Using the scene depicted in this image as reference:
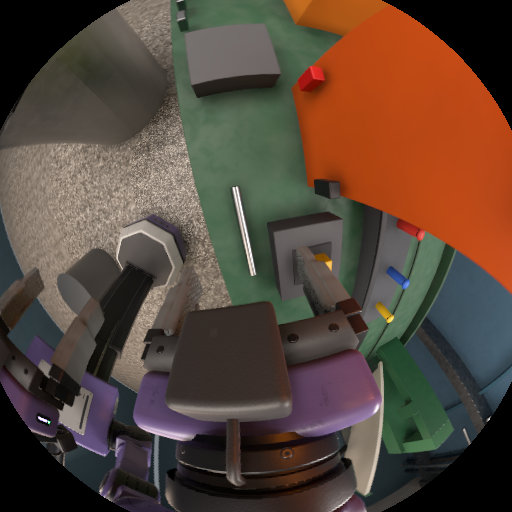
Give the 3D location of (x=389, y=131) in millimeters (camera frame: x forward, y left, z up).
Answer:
(77, -101, 94)

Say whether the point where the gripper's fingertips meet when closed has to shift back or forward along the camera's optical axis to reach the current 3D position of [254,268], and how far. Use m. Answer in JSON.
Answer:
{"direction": "forward", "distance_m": 0.152}

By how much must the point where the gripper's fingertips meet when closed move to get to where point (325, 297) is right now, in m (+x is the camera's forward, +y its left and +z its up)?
(-0.066, -0.049, -0.011)

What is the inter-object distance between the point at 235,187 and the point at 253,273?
155 mm

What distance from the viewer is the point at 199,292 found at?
154 millimetres

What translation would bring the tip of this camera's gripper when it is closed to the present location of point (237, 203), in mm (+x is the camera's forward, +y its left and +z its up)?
(93, 19, 92)

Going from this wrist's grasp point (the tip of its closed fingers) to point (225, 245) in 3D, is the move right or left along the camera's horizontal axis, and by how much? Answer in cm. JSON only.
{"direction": "left", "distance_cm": 4.4}

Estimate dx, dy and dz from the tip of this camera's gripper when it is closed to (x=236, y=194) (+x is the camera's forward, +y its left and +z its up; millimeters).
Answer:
(86, 20, 104)

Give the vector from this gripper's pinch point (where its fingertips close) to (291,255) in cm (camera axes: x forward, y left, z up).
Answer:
(10.9, -6.5, 1.3)

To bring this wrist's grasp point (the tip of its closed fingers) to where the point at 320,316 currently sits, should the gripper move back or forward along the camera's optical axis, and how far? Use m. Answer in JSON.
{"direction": "back", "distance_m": 0.088}

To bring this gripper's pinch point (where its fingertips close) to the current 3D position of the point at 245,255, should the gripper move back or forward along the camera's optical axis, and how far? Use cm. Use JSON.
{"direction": "forward", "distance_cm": 14.0}

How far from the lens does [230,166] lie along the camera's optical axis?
23.6 centimetres

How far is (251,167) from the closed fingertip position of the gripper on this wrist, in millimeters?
171

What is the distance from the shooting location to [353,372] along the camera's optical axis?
43 millimetres

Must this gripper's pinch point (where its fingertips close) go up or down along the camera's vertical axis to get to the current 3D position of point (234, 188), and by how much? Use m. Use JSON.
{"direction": "up", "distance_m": 0.112}

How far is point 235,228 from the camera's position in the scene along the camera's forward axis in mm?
285

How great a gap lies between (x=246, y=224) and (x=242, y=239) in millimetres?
27

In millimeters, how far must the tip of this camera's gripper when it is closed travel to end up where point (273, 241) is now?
114

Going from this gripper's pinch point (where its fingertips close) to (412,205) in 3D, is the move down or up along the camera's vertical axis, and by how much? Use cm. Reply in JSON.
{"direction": "up", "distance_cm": 4.9}
